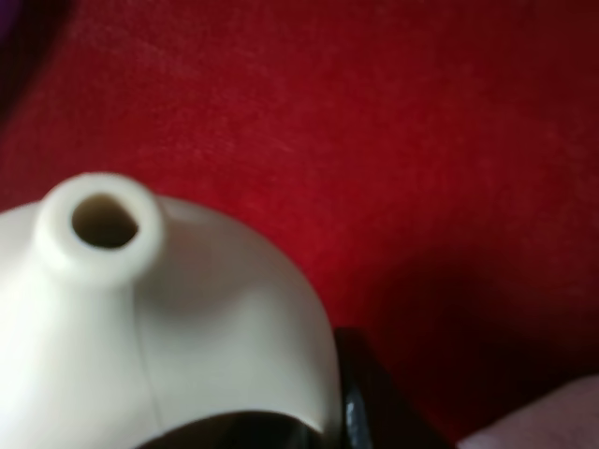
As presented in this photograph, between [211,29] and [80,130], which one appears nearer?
[211,29]

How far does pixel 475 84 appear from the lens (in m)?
0.217

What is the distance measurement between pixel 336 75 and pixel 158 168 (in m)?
0.087

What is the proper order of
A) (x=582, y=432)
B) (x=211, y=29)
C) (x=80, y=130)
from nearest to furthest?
(x=582, y=432)
(x=211, y=29)
(x=80, y=130)

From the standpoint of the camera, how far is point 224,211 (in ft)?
0.815

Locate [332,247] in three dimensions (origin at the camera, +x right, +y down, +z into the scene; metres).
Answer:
(0.015, 0.008, 0.244)

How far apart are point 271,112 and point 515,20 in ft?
0.321

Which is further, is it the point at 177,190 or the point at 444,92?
the point at 177,190

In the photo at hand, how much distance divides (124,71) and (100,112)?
2.1cm

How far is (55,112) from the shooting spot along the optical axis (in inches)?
9.81

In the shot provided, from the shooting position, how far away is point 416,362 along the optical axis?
0.825ft

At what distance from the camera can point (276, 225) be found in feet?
0.808

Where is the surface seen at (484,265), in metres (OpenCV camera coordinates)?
(0.077, 0.015, 0.235)

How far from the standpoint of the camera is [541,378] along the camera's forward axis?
0.243 m

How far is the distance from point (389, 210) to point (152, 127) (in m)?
0.107

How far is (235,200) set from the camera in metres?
0.246

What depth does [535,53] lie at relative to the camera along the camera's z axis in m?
0.211

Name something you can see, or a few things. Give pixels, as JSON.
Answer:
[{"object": "pitcher", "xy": [158, 319]}]
